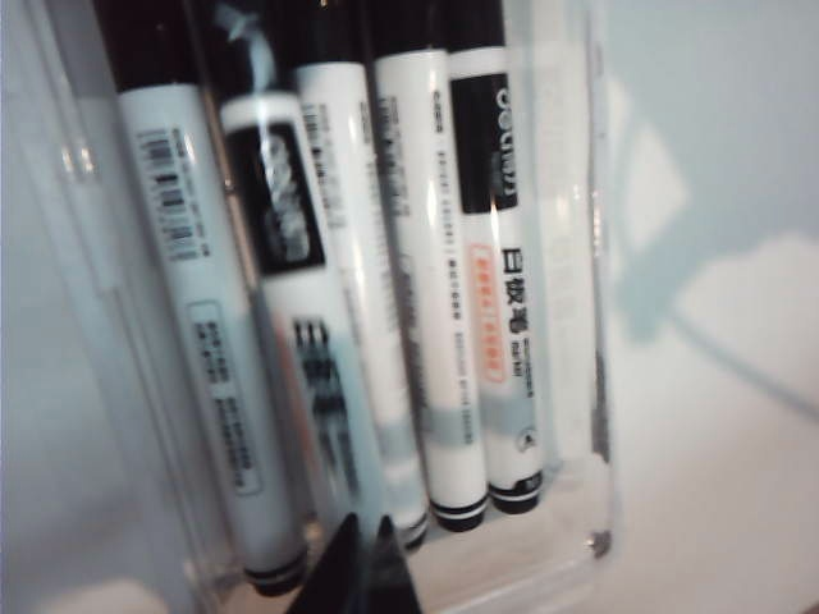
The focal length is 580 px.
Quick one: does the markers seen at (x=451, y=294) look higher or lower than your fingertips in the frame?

Higher.

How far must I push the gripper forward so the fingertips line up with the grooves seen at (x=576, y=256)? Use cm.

8.0 centimeters.

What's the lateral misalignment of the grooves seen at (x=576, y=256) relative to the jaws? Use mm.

Right by 51 millimeters.

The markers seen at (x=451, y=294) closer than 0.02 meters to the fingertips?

No.

